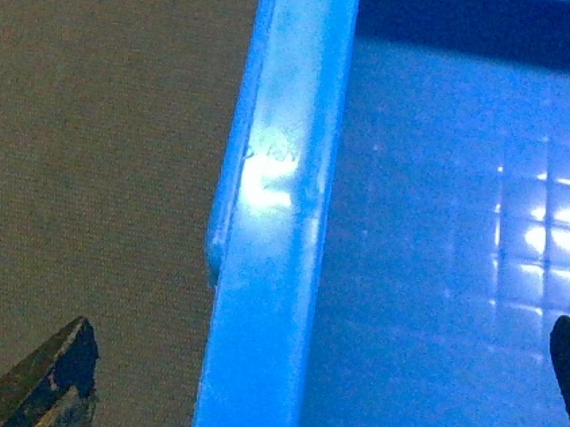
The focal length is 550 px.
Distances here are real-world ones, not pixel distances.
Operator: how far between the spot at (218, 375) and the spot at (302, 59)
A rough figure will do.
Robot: About 6cm.
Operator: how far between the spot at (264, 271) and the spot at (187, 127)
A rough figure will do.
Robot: About 20cm.
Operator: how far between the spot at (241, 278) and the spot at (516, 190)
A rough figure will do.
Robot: About 21cm.
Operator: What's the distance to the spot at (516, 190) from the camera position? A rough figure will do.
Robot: About 26cm.
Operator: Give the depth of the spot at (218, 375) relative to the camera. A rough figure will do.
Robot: About 8cm.
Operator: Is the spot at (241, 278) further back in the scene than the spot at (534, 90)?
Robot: No.
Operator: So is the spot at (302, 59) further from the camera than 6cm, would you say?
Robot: Yes.
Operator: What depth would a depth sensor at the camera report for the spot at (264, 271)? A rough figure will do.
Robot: About 8cm.
